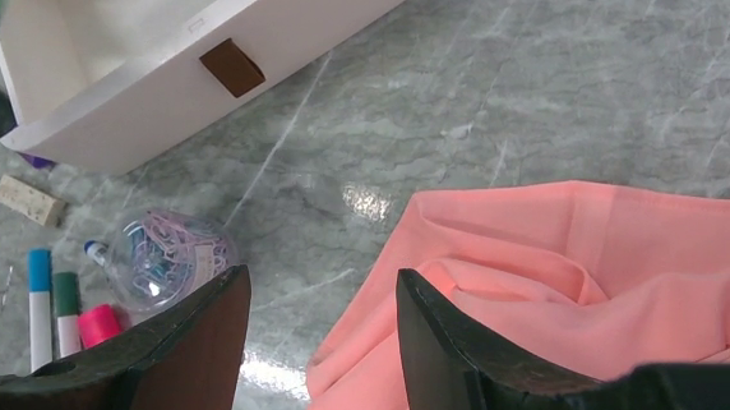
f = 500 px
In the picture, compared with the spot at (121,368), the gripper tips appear higher.
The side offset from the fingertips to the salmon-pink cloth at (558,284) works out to 113 mm to the right.
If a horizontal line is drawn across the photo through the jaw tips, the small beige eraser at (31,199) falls above it.
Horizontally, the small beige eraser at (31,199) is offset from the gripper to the left.
